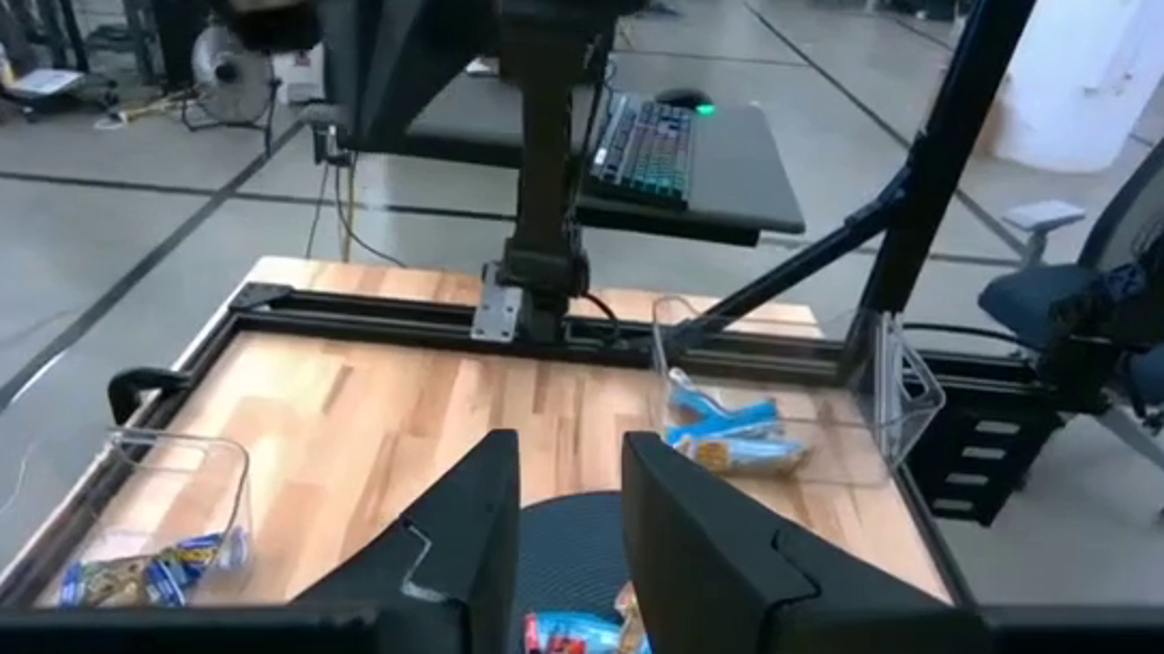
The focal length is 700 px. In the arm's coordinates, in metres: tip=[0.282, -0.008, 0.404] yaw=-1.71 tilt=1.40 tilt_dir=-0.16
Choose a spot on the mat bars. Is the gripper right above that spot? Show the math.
Mat bars: at (579, 644)
Going straight down, the gripper lands: below the image
Gap right in the image ≈ 0.069 m
Gap up in the image ≈ 0.235 m
Image right, in the arm's axes = (cos(yaw), sin(yaw)) = (cos(-1.71), sin(-1.71)) = (-0.139, -0.990)
Image up, in the arm's axes = (-sin(yaw), cos(yaw)) = (0.990, -0.139)
Move = gap right · image right + gap up · image up = 0.069 · (-0.139, -0.990) + 0.235 · (0.990, -0.139) = (0.223, -0.101) m
Target = tip + move = (0.282, -0.008) + (0.223, -0.101) = (0.505, -0.109) m
Length of the move = √(0.223² + (-0.101)²) = 0.245 m
Lined up (within 0.02 m)? 0.245 ≥ 0.02, so no
